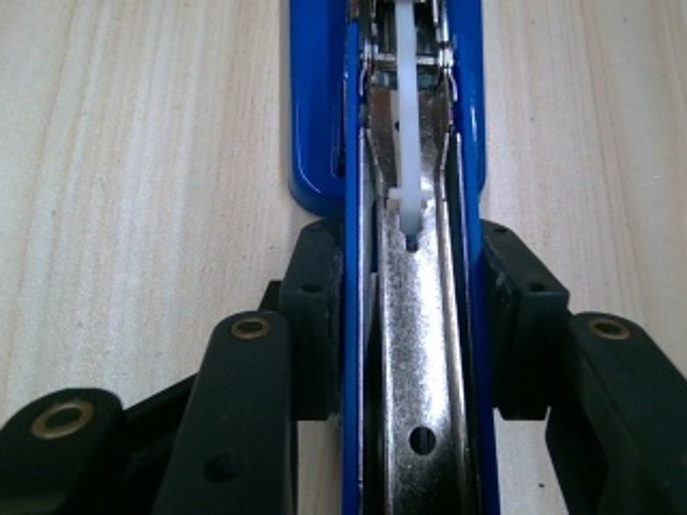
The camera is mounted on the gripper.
- distance camera the white plastic pusher near (408, 202)
Answer in a sentence.
- The white plastic pusher near (408, 202) sits 8 centimeters from the camera.
- Tell me: the point at (559, 406) or the point at (50, 224), which is nearer the camera? Answer in a sentence.
- Of the two, the point at (559, 406) and the point at (50, 224), the one nearest the camera is the point at (559, 406).
- What's the z-distance of the point at (447, 28) from the camera? Answer in a sentence.
- The distance between the lens and the point at (447, 28) is 9 centimeters.
- Range to the point at (492, 286)? Answer in a sentence.
- The photo places the point at (492, 286) at a depth of 7 centimeters.
